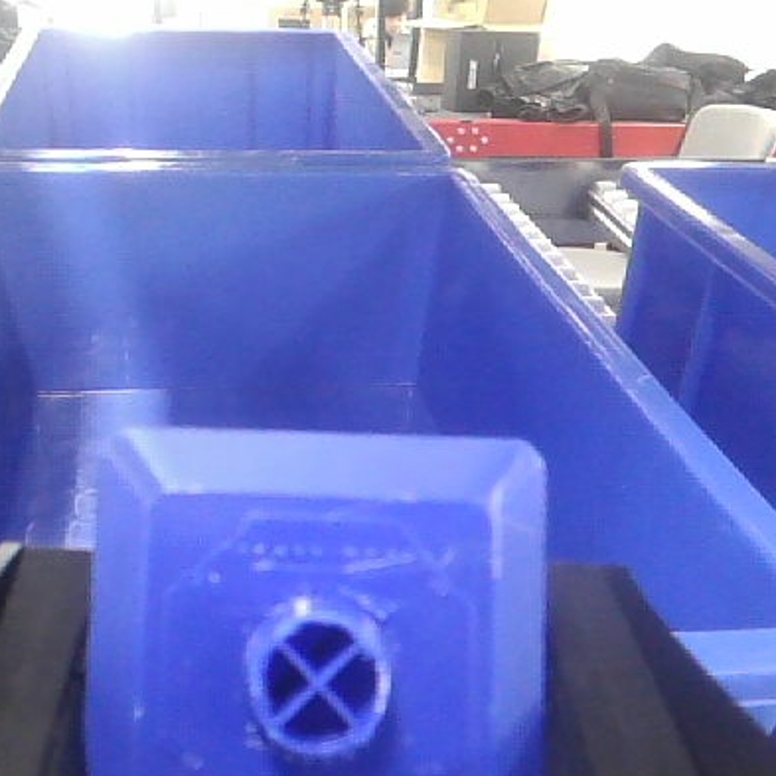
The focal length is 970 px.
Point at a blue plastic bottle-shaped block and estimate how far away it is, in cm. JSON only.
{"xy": [316, 692], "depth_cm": 8.7}
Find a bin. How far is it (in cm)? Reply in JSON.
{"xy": [299, 97], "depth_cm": 111.2}
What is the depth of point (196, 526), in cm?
8.7
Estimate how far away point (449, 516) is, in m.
0.087
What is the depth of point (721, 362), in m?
0.593
